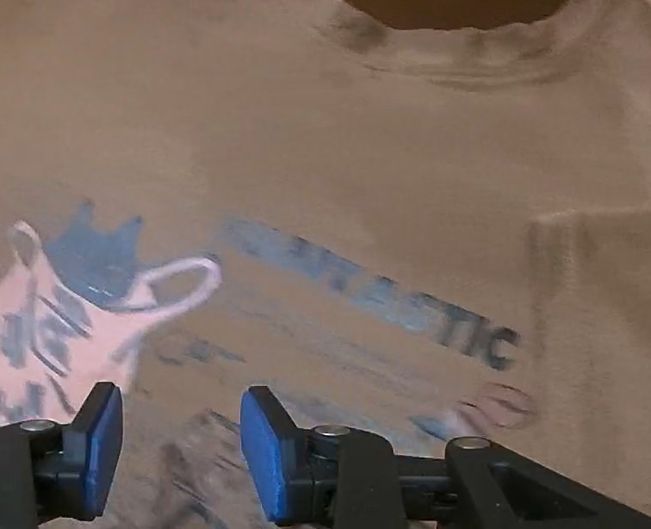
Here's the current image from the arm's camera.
<question>What's the length of the vector from the spot at pixel (89, 435) to the spot at pixel (107, 15)?
1: 0.141 m
2: 0.251 m
3: 0.044 m
4: 0.079 m</question>
<answer>2: 0.251 m</answer>
<question>Compute the depth of the spot at pixel (107, 15) in camera coordinates.
1: 0.131 m
2: 0.631 m
3: 0.288 m
4: 0.060 m</question>
<answer>3: 0.288 m</answer>
<question>Which of these two is further from the camera: the spot at pixel (89, 435), the spot at pixel (316, 269)?
1: the spot at pixel (89, 435)
2: the spot at pixel (316, 269)</question>
<answer>2: the spot at pixel (316, 269)</answer>
<question>Estimate the camera's range to the spot at pixel (32, 18).
1: 0.287 m
2: 0.618 m</question>
<answer>1: 0.287 m</answer>
